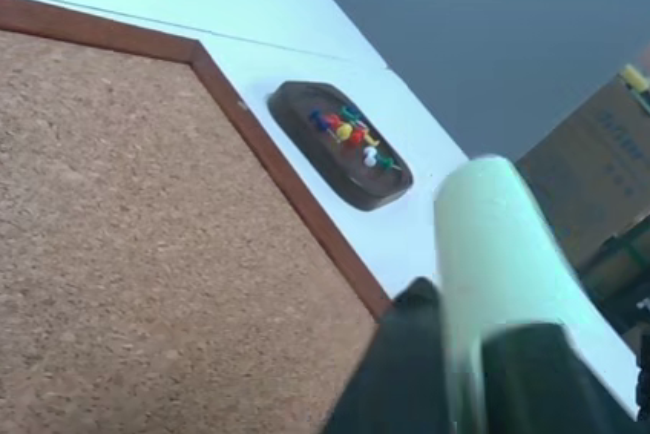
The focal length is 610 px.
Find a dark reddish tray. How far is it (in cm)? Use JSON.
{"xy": [307, 108], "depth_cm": 35.1}
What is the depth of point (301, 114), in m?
0.339
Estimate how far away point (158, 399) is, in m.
0.153
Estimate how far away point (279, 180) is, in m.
0.269
